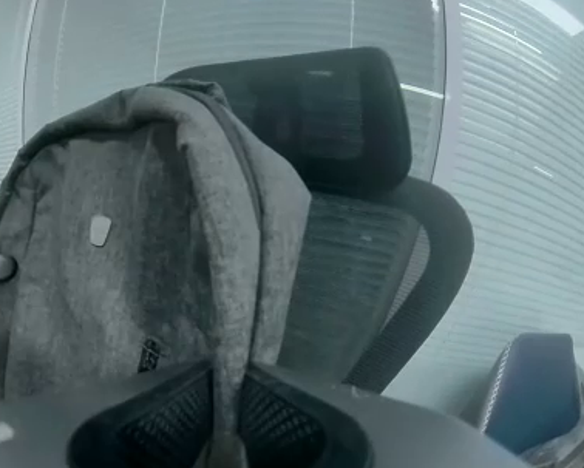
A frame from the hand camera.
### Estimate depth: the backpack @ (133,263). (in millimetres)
I'd estimate 127 mm.

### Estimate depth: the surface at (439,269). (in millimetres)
I'd estimate 242 mm.

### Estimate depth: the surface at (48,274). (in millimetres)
I'd estimate 124 mm.

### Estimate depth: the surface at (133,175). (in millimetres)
I'd estimate 132 mm.

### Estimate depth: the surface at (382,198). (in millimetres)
I'd estimate 274 mm.

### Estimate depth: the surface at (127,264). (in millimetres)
I'd estimate 127 mm.

